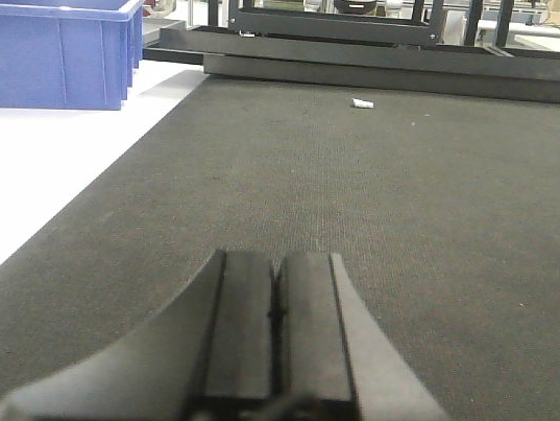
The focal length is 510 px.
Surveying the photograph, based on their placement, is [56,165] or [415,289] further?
[56,165]

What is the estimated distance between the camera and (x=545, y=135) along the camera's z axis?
2.563ft

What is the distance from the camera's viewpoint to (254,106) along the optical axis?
828 millimetres

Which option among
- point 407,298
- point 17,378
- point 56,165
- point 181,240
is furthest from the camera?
point 56,165

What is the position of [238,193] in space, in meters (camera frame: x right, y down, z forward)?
(-0.041, -0.017, 0.509)

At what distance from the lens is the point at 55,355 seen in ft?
0.963

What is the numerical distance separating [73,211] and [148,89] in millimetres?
645

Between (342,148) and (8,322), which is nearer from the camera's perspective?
(8,322)

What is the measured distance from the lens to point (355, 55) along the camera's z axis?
968 millimetres

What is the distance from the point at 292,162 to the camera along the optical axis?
0.601m

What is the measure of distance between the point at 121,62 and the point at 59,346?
0.678 metres

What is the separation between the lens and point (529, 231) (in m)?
0.481

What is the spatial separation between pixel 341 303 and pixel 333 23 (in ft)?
5.490

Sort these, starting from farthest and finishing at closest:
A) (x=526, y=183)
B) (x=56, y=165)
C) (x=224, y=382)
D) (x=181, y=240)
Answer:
1. (x=56, y=165)
2. (x=526, y=183)
3. (x=181, y=240)
4. (x=224, y=382)

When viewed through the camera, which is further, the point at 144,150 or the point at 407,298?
the point at 144,150

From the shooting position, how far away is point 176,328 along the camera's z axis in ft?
0.284

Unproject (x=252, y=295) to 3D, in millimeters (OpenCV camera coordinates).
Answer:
(-5, 16, 98)

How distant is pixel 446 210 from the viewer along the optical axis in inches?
20.03

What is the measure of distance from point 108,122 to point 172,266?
51.3 cm

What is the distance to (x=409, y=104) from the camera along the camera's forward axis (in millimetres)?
896

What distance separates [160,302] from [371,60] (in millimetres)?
757

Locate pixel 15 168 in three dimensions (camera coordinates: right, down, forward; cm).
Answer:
(-32.9, -5.2, 63.3)

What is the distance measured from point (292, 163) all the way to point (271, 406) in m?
0.529
